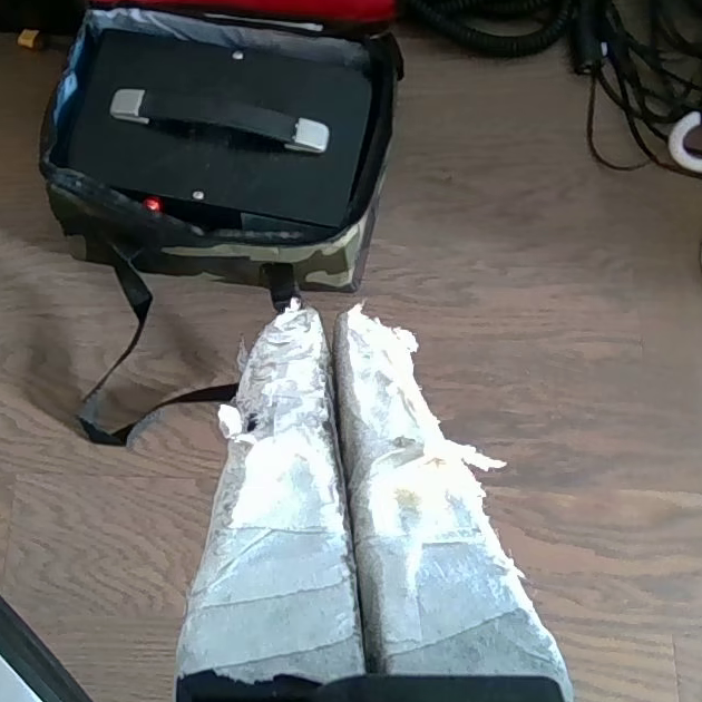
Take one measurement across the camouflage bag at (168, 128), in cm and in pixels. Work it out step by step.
True size: about 30.7 cm
Endpoints: (43, 126), (393, 133)
Apparent size = sqrt((393 - 43)^2 + (133 - 126)^2) = 350 px
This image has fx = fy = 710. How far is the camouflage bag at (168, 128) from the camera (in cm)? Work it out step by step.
Depth = focal length * true size / apparent size = 710 * 30.7 / 350 = 62.3 cm
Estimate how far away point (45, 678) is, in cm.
43.7
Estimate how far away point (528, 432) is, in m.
0.700
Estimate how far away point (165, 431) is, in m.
0.709
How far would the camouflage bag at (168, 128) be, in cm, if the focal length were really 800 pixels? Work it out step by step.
Depth = focal length * true size / apparent size = 800 * 30.7 / 350 = 70.2 cm
